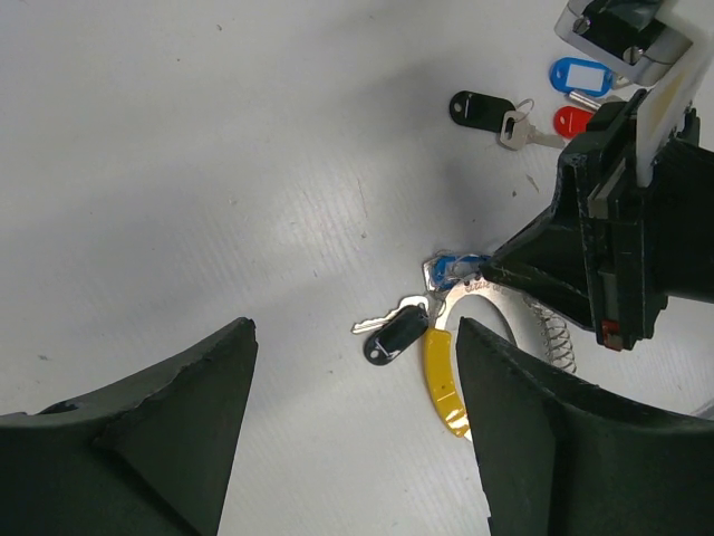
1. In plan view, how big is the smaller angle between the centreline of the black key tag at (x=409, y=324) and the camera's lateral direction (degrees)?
roughly 39 degrees
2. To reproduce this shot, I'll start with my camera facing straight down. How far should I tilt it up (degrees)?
roughly 14 degrees
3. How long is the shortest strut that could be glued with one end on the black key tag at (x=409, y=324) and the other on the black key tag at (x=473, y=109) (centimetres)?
roughly 12 centimetres
